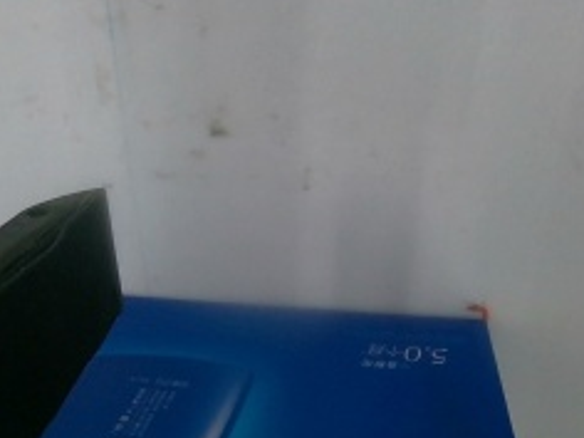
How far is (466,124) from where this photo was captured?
201 millimetres

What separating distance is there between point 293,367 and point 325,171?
0.077 m

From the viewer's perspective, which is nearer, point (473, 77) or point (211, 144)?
point (473, 77)

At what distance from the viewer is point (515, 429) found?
254 mm

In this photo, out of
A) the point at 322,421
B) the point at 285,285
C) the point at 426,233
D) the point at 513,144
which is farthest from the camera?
the point at 285,285

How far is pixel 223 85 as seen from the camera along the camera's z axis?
211mm

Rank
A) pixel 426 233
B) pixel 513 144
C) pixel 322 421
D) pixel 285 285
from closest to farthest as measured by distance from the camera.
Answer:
pixel 322 421
pixel 513 144
pixel 426 233
pixel 285 285

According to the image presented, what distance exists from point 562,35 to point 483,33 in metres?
0.028

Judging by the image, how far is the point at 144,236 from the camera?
9.67 inches

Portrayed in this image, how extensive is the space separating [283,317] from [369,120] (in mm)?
94

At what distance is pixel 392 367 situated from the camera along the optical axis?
0.203 m

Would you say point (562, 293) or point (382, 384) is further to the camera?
point (562, 293)

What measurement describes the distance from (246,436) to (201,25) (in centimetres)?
14.7

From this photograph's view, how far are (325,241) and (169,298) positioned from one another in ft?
0.264

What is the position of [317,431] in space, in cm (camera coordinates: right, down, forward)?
(0.9, 6.8, 17.6)

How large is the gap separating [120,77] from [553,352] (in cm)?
21.9

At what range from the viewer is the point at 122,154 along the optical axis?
231 millimetres

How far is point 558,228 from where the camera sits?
0.693ft

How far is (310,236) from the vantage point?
0.231 m

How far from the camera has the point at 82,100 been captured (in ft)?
0.737

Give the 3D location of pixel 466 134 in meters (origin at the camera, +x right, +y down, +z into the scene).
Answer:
(0.068, -0.033, 0.203)

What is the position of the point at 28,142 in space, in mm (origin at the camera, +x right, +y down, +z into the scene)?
(-113, -33, 237)

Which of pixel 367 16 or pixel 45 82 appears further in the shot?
pixel 45 82
